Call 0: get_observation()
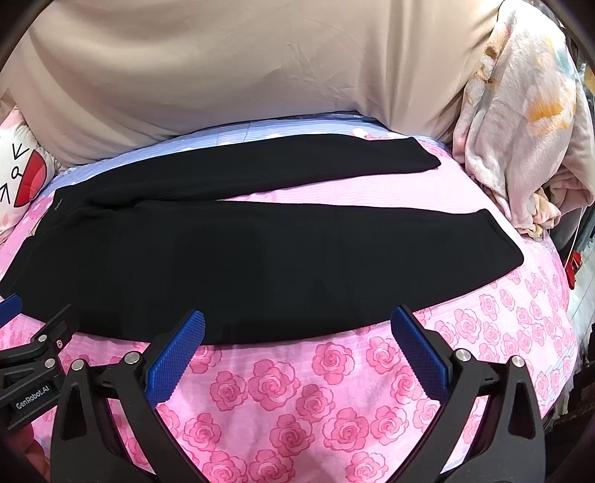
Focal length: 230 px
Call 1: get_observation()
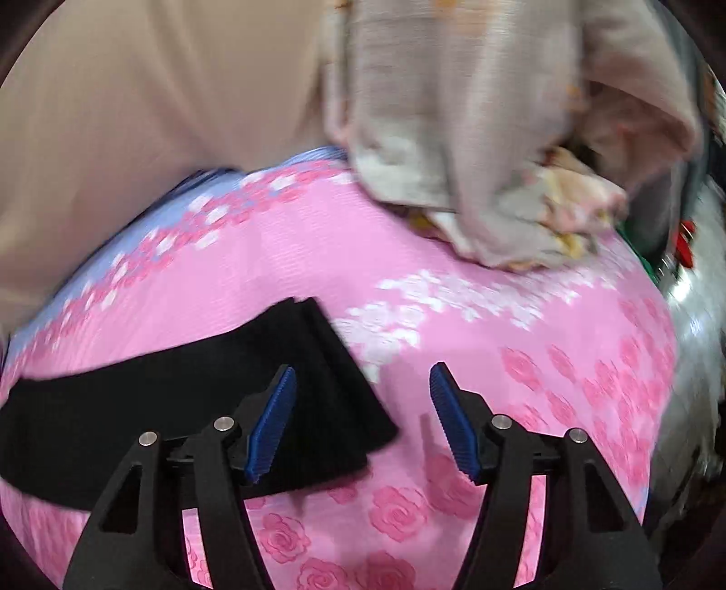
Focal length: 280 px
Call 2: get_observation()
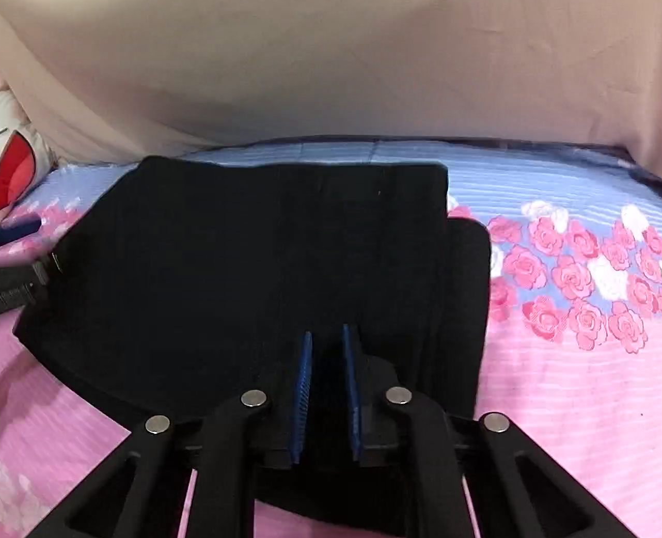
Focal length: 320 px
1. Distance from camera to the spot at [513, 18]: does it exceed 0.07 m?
yep
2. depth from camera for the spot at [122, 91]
0.233 m
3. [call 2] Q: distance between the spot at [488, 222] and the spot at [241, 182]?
0.167 m
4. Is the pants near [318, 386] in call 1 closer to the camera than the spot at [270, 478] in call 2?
nope
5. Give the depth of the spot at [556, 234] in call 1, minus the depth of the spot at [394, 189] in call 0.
-0.053 m
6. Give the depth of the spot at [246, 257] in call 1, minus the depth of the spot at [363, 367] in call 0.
0.152 m
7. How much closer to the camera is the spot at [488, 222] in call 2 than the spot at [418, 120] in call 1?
0.075 m
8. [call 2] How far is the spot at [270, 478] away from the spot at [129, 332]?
0.119 m
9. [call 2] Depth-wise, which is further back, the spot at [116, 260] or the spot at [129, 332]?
the spot at [116, 260]
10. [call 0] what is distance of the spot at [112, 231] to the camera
0.242 m
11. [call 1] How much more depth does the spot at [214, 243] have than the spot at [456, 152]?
0.090 m
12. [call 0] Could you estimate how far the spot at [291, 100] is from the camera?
0.414 m
